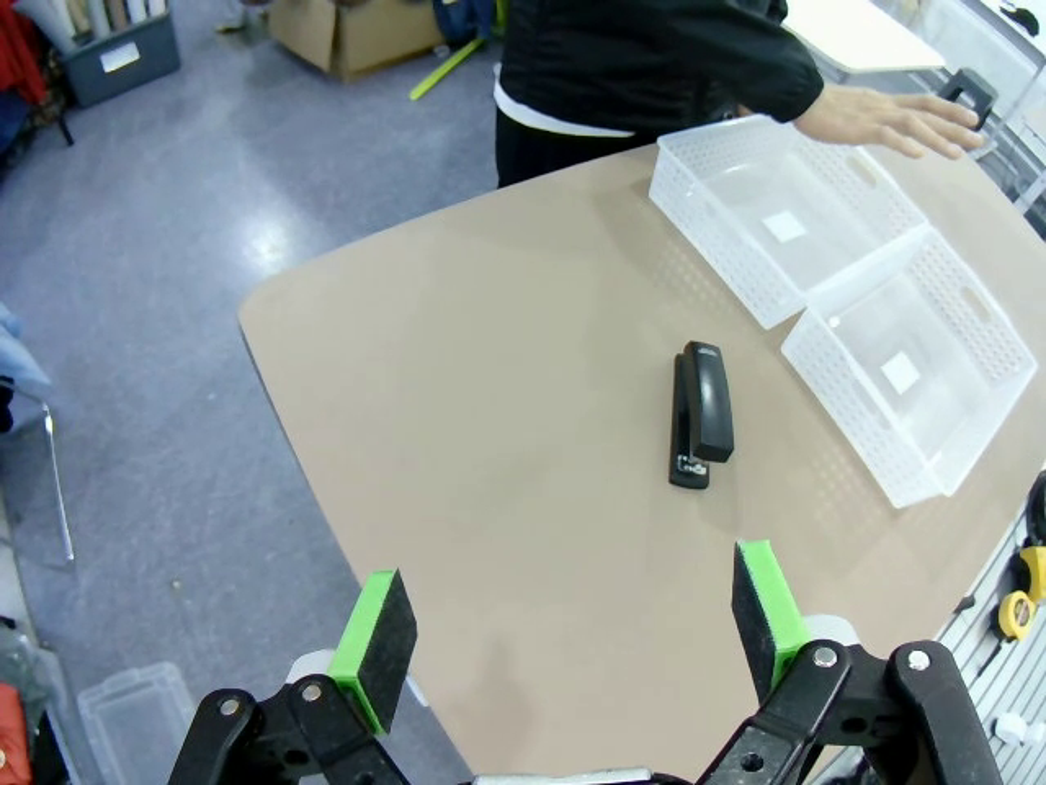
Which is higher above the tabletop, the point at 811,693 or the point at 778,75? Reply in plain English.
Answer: The one that's higher is the point at 811,693.
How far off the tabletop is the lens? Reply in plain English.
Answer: The camera is 42.0 cm above the tabletop.
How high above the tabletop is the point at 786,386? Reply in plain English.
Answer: The point at 786,386 is 0.0 cm above the tabletop.
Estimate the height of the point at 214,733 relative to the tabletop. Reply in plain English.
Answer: The point at 214,733 is 31.6 cm above the tabletop.
